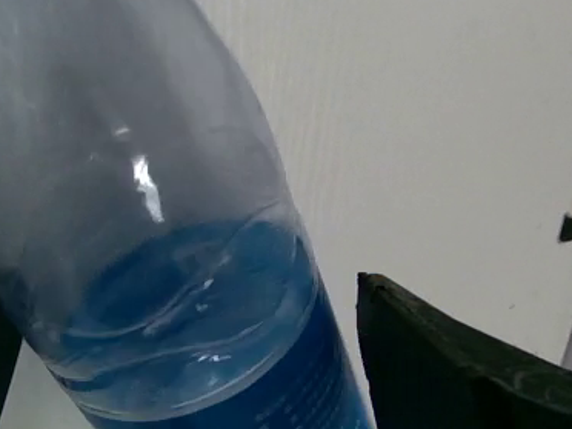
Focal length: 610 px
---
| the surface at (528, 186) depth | 26.1cm |
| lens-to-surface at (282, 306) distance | 11.5cm |
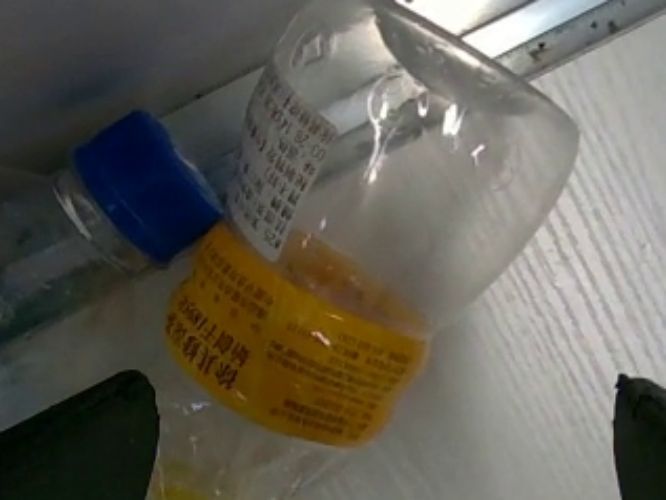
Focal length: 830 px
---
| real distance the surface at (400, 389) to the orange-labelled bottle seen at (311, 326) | 2.8cm |
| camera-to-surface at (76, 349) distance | 21.6cm |
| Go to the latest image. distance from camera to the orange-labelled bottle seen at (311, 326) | 16.0cm |
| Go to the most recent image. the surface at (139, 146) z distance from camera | 17.5cm |
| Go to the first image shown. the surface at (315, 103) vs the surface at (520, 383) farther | The surface at (315, 103) |
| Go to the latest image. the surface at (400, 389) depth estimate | 17.5cm |
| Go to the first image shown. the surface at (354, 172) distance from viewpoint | 19.9cm |
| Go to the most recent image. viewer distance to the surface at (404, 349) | 17.0cm |
